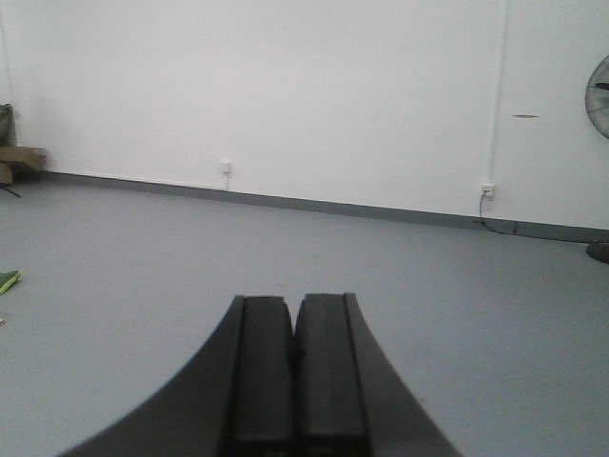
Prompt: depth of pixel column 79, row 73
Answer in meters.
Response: 4.15 m.

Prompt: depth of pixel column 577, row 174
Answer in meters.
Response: 2.91 m.

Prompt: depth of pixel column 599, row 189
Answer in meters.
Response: 2.88 m.

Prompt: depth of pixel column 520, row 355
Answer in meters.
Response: 1.76 m.

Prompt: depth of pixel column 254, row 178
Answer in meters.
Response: 3.77 m.

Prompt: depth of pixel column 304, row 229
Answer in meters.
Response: 3.19 m.

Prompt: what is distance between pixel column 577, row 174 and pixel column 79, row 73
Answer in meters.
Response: 3.94 m.

